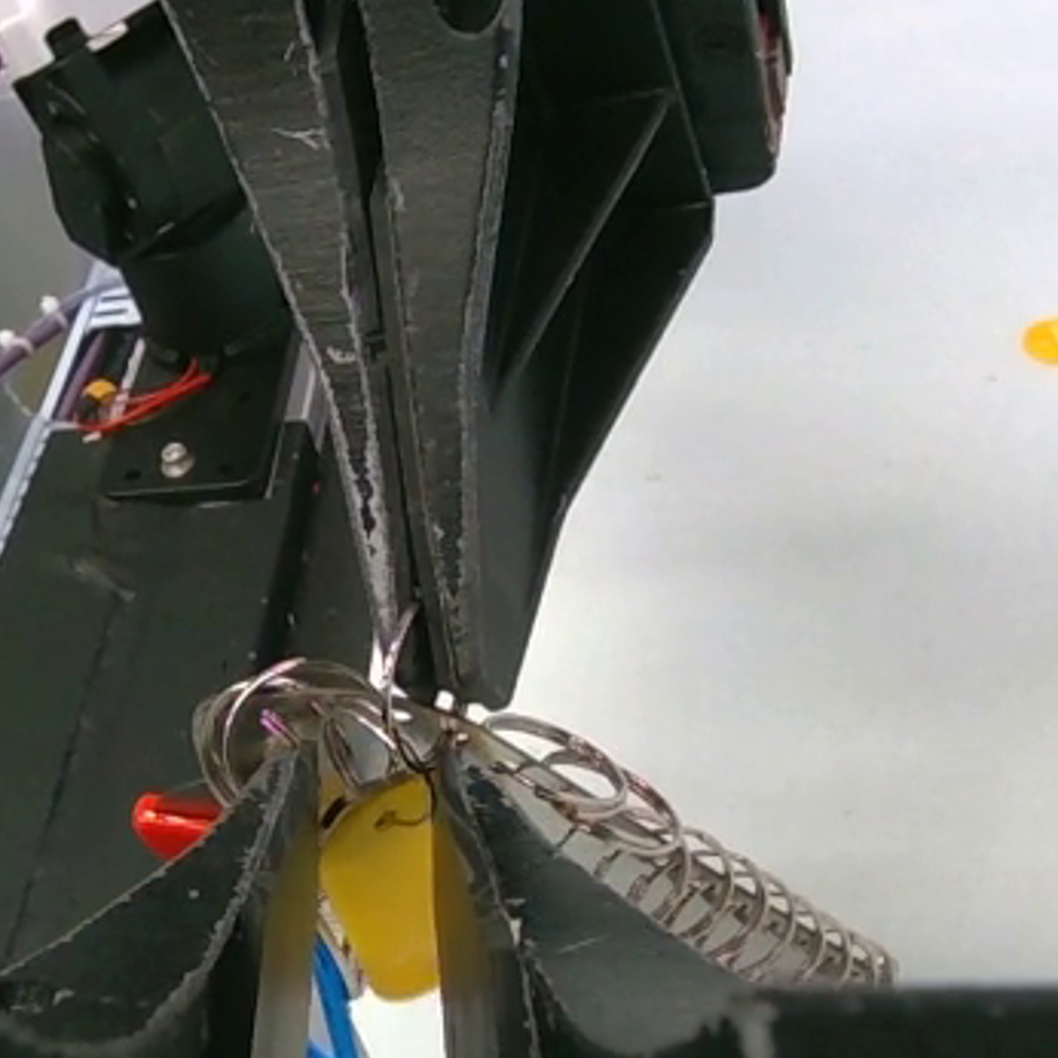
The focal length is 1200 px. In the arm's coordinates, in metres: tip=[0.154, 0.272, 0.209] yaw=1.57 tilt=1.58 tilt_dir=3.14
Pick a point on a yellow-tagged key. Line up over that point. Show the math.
Yellow-tagged key: at (380, 842)
Where the gripper would land: (380, 787)
Gap right in the image ≈ -0.002 m
Gap up in the image ≈ -0.004 m
Image right, in the arm's axes = (cos(yaw), sin(yaw)) = (cos(1.57), sin(1.57)) = (0.001, 1.000)
Image up, in the arm's axes = (-sin(yaw), cos(yaw)) = (-1.000, 0.001)
Move = gap right * image right + gap up * image up = -0.002 * (0.001, 1.000) + (-0.004) * (-1.000, 0.001) = (0.004, -0.002) m
Goal = tip + move = (0.154, 0.272) + (0.004, -0.002) = (0.158, 0.270) m
Length of the move = sqrt(0.004^2 + (-0.002)^2) = 0.004 m
Lined up before the move (within 0.02 m)? 0.004 < 0.02, so yes
